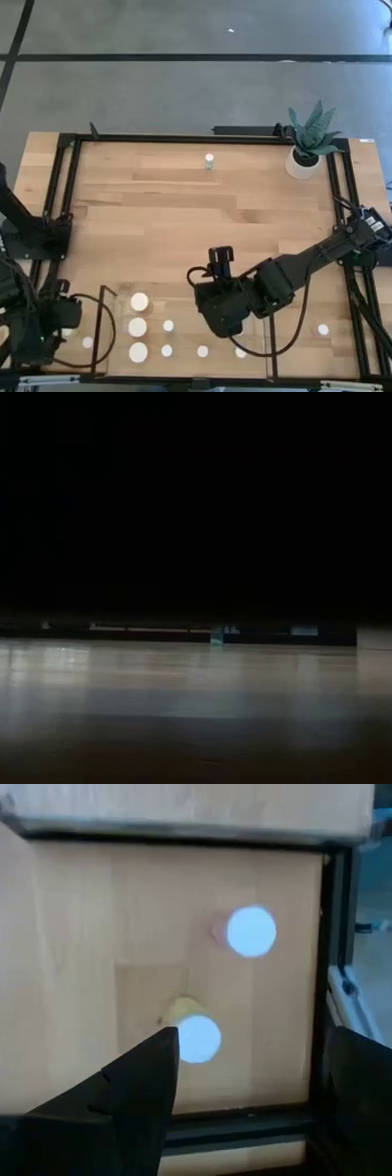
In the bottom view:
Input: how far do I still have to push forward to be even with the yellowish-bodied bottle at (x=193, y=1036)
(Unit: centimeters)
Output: 6.9 centimeters
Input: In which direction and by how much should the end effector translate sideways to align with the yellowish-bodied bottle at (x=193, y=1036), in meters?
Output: left by 0.024 meters
